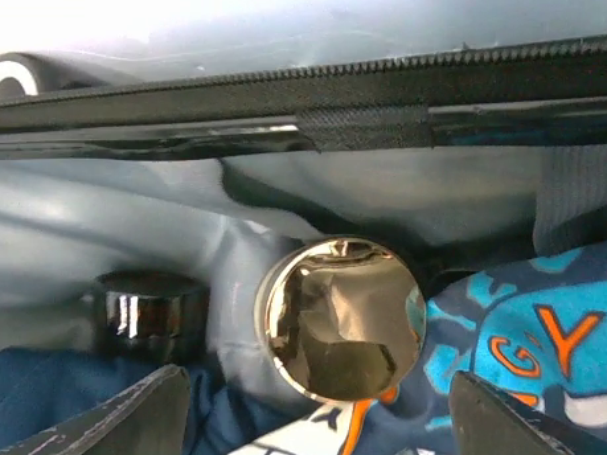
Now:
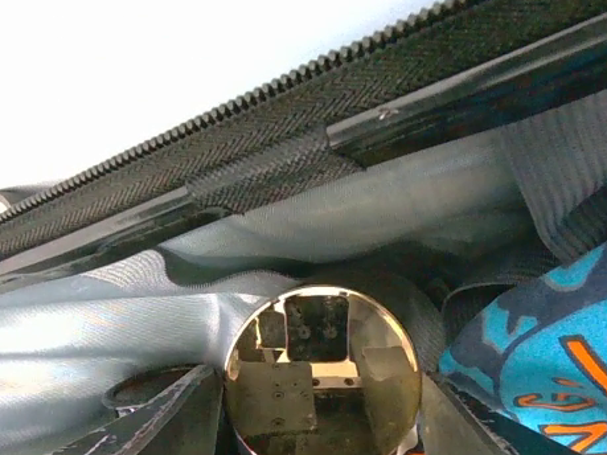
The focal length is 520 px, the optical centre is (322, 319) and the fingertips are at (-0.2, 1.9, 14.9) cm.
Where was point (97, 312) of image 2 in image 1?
[114, 202]
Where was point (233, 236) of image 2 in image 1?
[288, 168]
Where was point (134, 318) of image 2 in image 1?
[143, 217]
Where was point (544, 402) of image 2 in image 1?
[509, 347]
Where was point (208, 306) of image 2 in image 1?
[215, 225]
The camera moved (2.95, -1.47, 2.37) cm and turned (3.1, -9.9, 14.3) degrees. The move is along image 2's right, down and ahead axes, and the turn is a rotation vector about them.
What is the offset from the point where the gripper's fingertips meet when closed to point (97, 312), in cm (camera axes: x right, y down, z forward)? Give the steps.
In image 1: (114, 202)
Lens distortion: small
Without the rotation = (114, 202) rotated by (-3.1, 9.9, -14.3) degrees = (196, 277)
Disparity in x = 196 - 97 = 99 px
Pixels from centre = 196 - 322 = -126 px
Depth = (focal length * move right - pixels from centre * move ahead) / disparity = (520 * 2.95 - (-126) * 2.37) / 99 = (1534 - (-298.62)) / 99 = 1832.62 / 99 = 18.5 cm
Right of the camera = (x - centre x) * depth / focal length = (97 - 322) * 18.5 / 520 = -8.0 cm
Down from the camera = (y - centre y) * depth / focal length = (312 - 319) * 18.5 / 520 = -0.2 cm
Offset = (right, down, depth) - fingertips = (-8.0, -0.2, 18.5) - (-0.2, 1.9, 14.9) = (-7.8, -2.1, 3.6) cm
Between the fingers? no
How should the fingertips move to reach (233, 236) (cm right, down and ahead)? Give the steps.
In image 1: (288, 168)
Lens distortion: small
Without the rotation = (288, 168) rotated by (-3.1, 9.9, -14.3) degrees = (345, 200)
Disparity in x = 345 - 233 = 112 px
Pixels from centre = 345 - 322 = 23 px
Depth = (focal length * move right - pixels from centre * move ahead) / disparity = (520 * 2.95 - 23 * 2.37) / 112 = (1534 - 54.51) / 112 = 1479.49 / 112 = 13.2 cm
Right of the camera = (x - centre x) * depth / focal length = (233 - 322) * 13.2 / 520 = -2.3 cm
Down from the camera = (y - centre y) * depth / focal length = (236 - 319) * 13.2 / 520 = -2.1 cm
Offset = (right, down, depth) - fingertips = (-2.3, -2.1, 13.2) - (-0.2, 1.9, 14.9) = (-2.1, -4.0, -1.7) cm
Between the fingers? no
